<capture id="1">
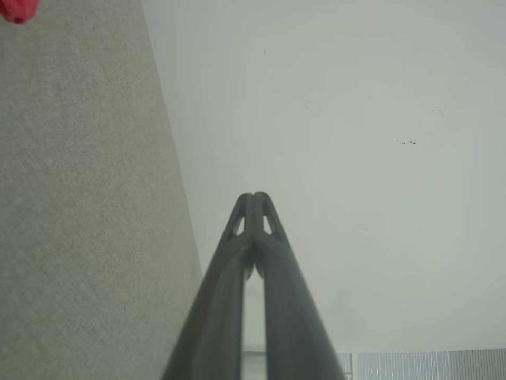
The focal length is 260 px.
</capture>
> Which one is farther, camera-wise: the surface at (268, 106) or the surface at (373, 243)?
the surface at (373, 243)
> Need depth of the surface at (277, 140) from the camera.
0.609 metres
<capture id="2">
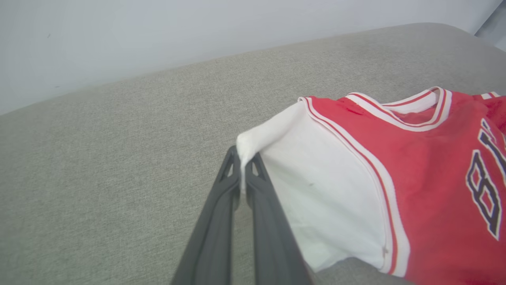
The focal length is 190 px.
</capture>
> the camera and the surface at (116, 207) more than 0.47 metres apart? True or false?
false
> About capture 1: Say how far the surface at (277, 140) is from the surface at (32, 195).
0.506 metres
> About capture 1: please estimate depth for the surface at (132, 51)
0.268 metres
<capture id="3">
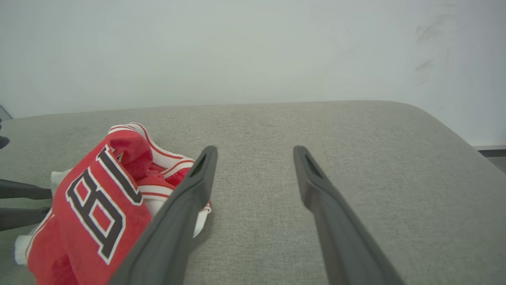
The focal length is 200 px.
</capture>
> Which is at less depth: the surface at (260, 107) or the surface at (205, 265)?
the surface at (205, 265)
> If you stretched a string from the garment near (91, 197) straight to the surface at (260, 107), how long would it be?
0.325 metres
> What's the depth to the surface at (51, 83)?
0.579 metres
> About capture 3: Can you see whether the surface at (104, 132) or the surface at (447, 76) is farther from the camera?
the surface at (447, 76)
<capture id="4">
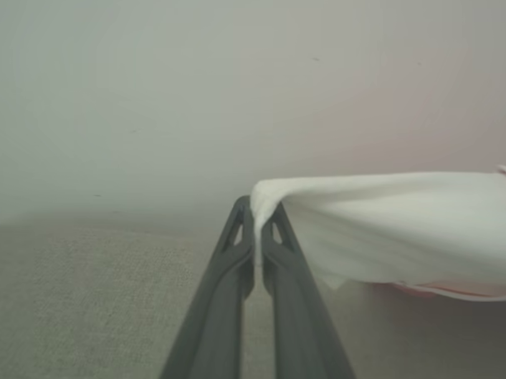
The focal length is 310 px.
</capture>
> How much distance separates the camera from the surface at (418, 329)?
0.250 metres
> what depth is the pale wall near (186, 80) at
0.361 metres
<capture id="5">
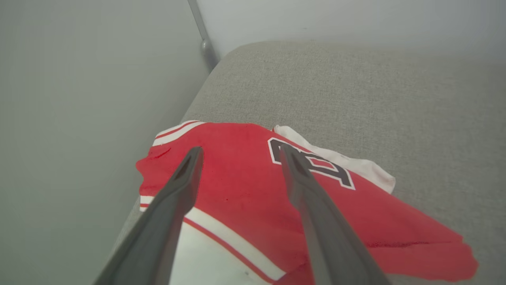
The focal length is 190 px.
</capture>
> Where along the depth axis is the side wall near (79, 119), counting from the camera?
0.306 metres
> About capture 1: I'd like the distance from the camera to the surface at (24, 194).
0.150 metres
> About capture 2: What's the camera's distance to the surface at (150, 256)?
0.164 metres
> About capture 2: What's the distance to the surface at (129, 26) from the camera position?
0.396 metres
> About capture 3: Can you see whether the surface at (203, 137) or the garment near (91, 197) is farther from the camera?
the surface at (203, 137)
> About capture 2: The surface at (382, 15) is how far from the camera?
0.579 metres
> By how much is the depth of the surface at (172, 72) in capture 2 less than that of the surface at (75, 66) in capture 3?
0.207 metres
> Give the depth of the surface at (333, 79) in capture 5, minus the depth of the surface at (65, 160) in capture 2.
0.072 metres
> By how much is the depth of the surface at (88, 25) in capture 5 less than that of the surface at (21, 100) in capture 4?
0.108 metres
